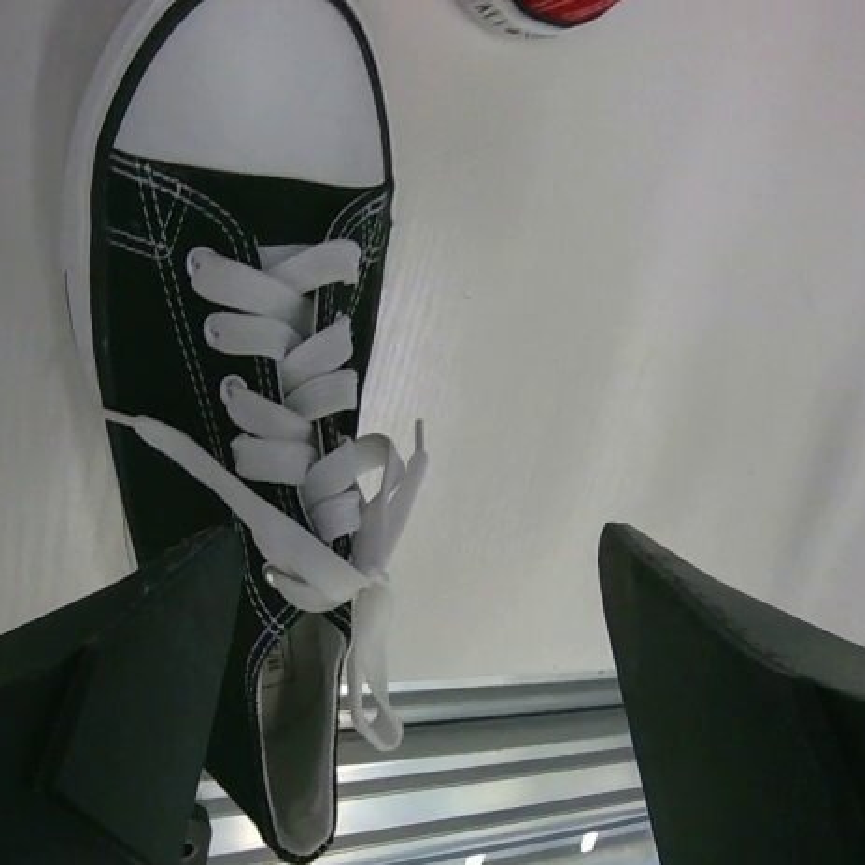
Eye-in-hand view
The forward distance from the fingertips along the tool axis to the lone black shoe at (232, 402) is 0.05 meters.
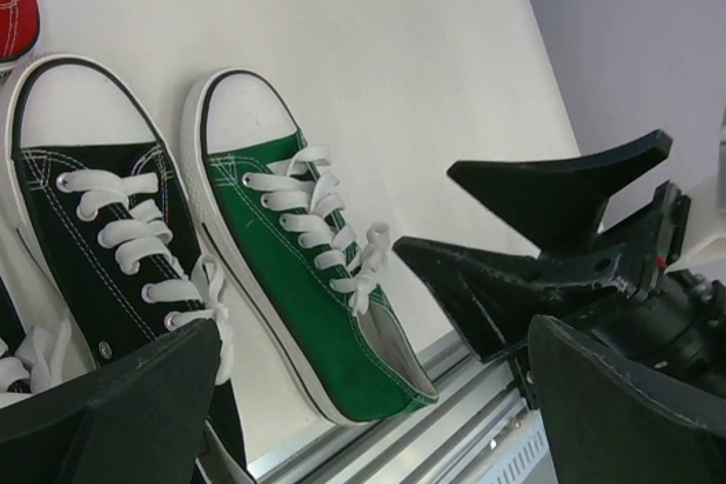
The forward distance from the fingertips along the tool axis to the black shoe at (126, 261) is 0.08 meters.
